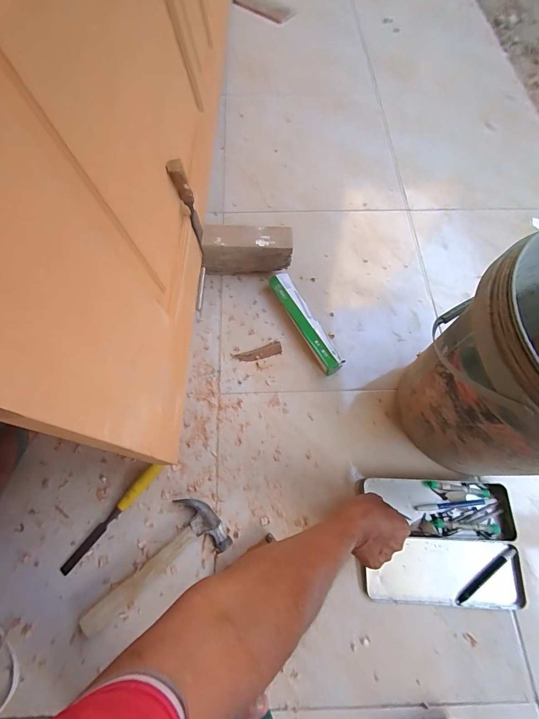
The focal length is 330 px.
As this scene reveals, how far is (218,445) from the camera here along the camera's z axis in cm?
65.6

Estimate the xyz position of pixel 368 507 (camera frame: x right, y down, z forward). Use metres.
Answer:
(0.147, 0.222, 0.510)

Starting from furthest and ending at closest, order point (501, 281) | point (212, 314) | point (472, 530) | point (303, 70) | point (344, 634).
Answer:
point (303, 70), point (212, 314), point (472, 530), point (344, 634), point (501, 281)

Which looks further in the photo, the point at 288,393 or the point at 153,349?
the point at 288,393

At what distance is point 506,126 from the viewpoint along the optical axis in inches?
42.33

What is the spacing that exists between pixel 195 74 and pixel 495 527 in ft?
3.755

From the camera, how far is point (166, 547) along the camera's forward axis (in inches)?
22.30

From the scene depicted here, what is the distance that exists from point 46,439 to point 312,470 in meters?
0.524

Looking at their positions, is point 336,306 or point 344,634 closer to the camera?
point 344,634

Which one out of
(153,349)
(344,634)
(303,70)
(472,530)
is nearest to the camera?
(153,349)

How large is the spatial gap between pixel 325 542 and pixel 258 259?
561 mm

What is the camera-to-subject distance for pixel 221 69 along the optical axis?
3.247 feet

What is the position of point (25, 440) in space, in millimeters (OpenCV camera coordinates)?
(-433, 141, 578)

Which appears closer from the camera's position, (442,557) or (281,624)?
(281,624)

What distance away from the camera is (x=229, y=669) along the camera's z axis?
0.843ft

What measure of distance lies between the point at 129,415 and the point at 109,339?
0.096 m

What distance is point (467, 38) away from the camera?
1185 mm

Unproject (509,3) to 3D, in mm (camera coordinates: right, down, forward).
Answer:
(934, -1389, 1294)

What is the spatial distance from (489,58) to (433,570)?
5.237 feet

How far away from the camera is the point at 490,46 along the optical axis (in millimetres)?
1180

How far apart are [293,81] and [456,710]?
154.7 centimetres

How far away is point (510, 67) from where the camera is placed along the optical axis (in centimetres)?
115.0

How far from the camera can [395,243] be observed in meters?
0.853
